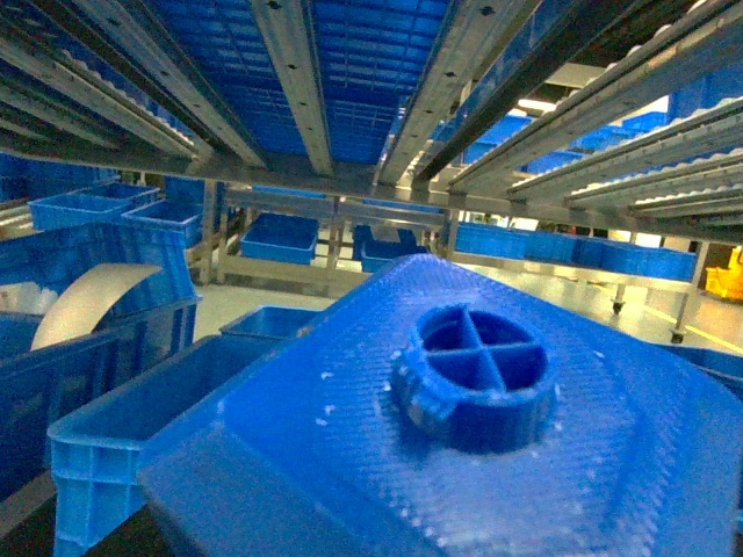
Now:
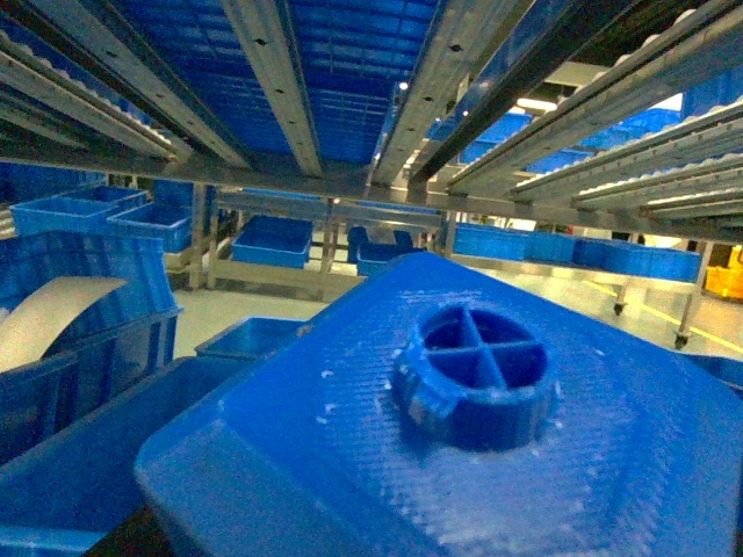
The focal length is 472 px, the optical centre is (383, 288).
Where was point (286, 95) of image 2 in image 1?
[307, 107]
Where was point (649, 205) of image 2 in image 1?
[636, 205]
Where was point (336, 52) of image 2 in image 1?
[351, 71]
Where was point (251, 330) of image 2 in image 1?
[265, 317]
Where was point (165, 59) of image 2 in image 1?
[204, 75]
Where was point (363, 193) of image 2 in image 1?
[370, 191]
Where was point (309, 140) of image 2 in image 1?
[324, 144]
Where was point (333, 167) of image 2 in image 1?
[343, 167]
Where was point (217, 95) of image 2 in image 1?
[244, 104]
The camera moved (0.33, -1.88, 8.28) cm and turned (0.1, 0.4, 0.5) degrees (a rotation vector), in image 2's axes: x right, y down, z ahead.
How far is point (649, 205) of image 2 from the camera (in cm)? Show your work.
In image 1: (636, 205)
Lens distortion: small
With the camera's turn undone = (636, 205) rotated by (-0.1, -0.4, -0.5) degrees = (631, 204)
Disparity in x = 631 − 649 = -18 px
Pixels from centre = 631 − 383 = 248 px
Depth = (focal length × move right − pixels from centre × move ahead) / disparity = (472 × 0.33 − 248 × 8.28) / (-18) = (155.76 − 2053.44) / (-18) = -1897.68 / (-18) = 105.4 cm
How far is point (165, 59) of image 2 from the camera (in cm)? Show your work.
In image 1: (204, 75)
Lens distortion: small
With the camera's turn undone = (204, 75) rotated by (-0.1, -0.4, -0.5) degrees = (199, 77)
Disparity in x = 199 − 165 = 34 px
Pixels from centre = 199 − 383 = -184 px
Depth = (focal length × move right − pixels from centre × move ahead) / disparity = (472 × 0.33 − (-184) × 8.28) / 34 = (155.76 − (-1523.52)) / 34 = 1679.28 / 34 = 49.4 cm
